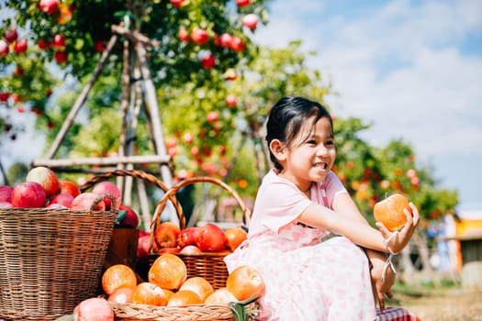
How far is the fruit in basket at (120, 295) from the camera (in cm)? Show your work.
Edges: (108, 296), (131, 297)
Real size ~ 9.3 cm
Size in pixels = sqrt((131 - 108)**2 + (297 - 296)**2) = 23 px
Focal length ~ 520 px
Depth = focal length * real size / size in pixels = 520 * 9.3 / 23 = 210.3 cm
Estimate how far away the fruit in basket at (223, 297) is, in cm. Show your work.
Edges: (205, 300), (237, 300)
Real size ~ 13.0 cm
Size in pixels = 237 - 205 = 32 px
Depth = focal length * real size / size in pixels = 520 * 13.0 / 32 = 211.2 cm
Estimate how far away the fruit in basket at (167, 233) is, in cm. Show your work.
Edges: (167, 221), (167, 248)
Real size ~ 14.7 cm
Size in pixels = 248 - 221 = 27 px
Depth = focal length * real size / size in pixels = 520 * 14.7 / 27 = 283.1 cm
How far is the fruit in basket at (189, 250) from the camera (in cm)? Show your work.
Edges: (179, 252), (202, 252)
Real size ~ 11.7 cm
Size in pixels = 202 - 179 = 23 px
Depth = focal length * real size / size in pixels = 520 * 11.7 / 23 = 264.5 cm
